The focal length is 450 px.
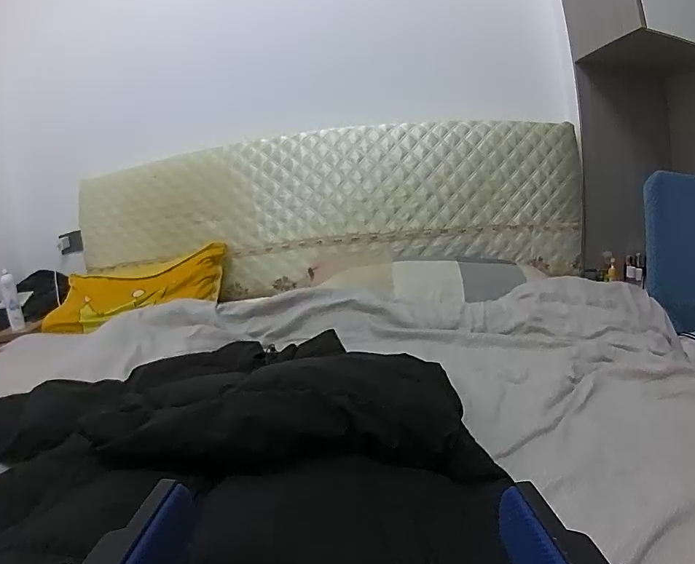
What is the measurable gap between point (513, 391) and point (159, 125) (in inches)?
58.19

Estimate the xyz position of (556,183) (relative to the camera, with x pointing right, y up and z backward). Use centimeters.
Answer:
(66.5, 34.2, -131.0)

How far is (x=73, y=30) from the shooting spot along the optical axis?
1421mm

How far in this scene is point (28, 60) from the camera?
4.753 feet

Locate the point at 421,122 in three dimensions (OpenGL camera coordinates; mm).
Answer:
(230, 512, -1346)

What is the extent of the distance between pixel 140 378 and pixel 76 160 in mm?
1362

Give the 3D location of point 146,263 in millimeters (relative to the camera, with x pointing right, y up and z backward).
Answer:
(-705, 88, -1476)

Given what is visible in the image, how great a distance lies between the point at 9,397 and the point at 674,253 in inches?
57.41

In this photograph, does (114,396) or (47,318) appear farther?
(47,318)

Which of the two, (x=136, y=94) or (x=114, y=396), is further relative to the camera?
(x=136, y=94)

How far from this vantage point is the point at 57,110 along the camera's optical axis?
150.1cm

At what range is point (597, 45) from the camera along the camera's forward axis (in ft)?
3.47

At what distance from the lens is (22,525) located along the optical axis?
1.026 ft

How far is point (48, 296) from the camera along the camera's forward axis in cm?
148.0

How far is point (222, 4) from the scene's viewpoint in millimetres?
1381

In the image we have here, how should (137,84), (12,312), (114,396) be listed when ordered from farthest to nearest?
(137,84) → (12,312) → (114,396)

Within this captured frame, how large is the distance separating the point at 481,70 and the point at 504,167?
1.208 ft

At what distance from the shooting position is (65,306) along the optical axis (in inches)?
50.37

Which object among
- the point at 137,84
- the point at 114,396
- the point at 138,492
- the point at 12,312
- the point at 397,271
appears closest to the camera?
the point at 138,492

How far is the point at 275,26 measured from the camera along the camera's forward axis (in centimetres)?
138.7

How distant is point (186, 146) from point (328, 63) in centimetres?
57.3

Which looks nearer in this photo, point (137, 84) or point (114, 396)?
point (114, 396)

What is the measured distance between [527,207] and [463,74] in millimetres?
499
